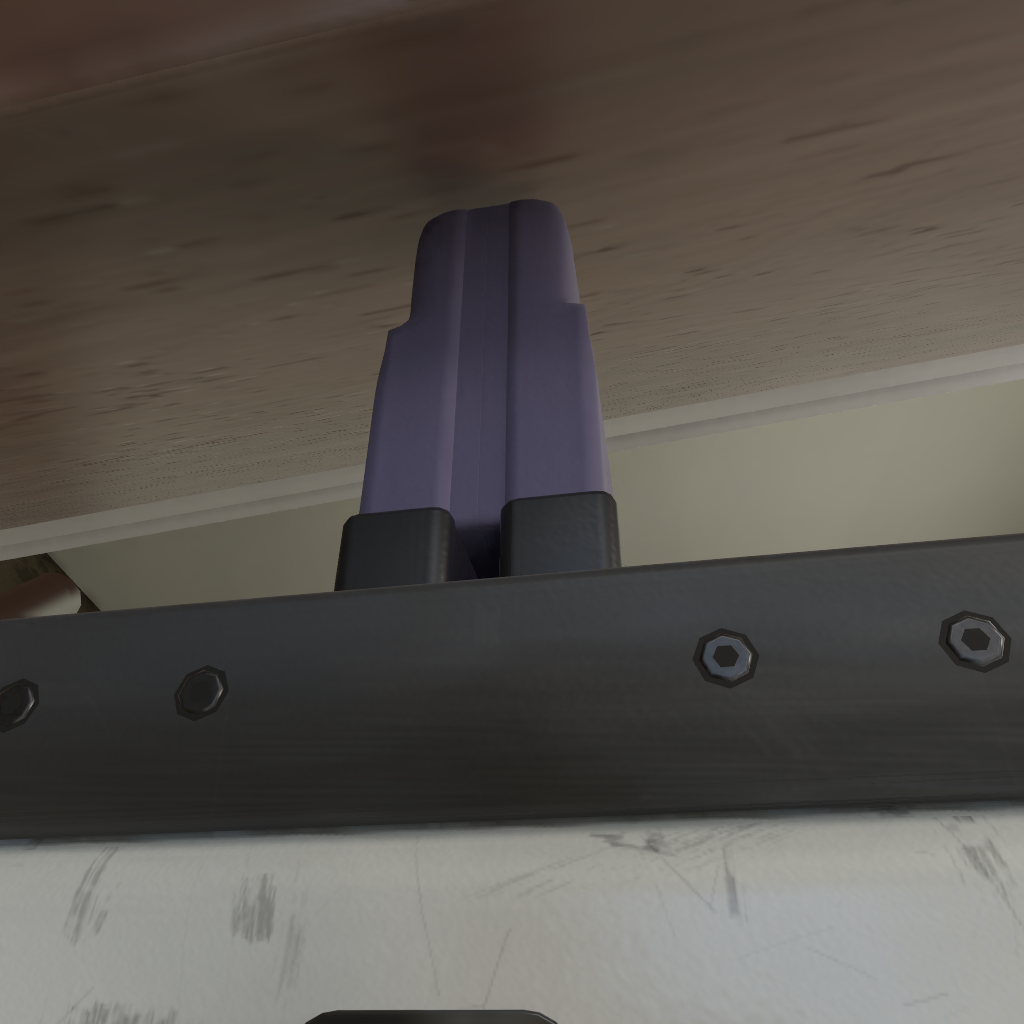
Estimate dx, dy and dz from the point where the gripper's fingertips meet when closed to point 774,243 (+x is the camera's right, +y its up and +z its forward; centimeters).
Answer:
(5.6, 2.6, 4.8)

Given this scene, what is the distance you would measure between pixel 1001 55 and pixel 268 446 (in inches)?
15.86

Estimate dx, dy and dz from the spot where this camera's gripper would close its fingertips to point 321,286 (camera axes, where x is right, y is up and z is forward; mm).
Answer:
(-34, 8, 19)

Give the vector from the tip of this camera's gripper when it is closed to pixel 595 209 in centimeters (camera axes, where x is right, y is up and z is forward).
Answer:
(1.3, 1.6, 0.2)

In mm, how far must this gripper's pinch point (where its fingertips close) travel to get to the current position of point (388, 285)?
37

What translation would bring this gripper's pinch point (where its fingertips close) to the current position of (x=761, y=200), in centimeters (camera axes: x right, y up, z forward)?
(4.3, 2.2, 1.4)

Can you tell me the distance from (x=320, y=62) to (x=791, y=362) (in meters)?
0.483

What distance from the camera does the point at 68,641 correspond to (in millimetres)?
75

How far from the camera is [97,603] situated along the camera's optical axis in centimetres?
193.3

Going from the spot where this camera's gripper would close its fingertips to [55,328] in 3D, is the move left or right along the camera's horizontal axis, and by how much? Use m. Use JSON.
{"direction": "left", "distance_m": 0.079}

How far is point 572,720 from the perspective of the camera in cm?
6.2

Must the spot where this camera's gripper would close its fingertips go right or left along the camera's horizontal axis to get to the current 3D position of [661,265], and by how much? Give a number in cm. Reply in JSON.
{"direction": "right", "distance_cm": 3.2}

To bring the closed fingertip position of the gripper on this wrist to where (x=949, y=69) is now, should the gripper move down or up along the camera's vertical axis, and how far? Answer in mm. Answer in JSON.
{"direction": "up", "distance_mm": 22}

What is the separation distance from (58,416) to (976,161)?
0.755 feet

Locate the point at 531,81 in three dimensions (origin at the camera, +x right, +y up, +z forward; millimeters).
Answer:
(2, 44, 83)

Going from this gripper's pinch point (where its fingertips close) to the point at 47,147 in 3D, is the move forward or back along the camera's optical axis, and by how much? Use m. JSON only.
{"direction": "back", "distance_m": 0.048}

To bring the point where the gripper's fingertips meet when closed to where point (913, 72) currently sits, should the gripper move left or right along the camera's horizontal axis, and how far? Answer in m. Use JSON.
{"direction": "right", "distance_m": 0.048}

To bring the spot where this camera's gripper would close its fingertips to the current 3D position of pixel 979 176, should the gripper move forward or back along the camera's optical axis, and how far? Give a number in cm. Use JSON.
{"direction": "forward", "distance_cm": 2.3}

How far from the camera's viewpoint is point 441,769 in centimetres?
6.2

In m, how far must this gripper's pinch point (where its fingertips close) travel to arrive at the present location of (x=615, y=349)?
0.181
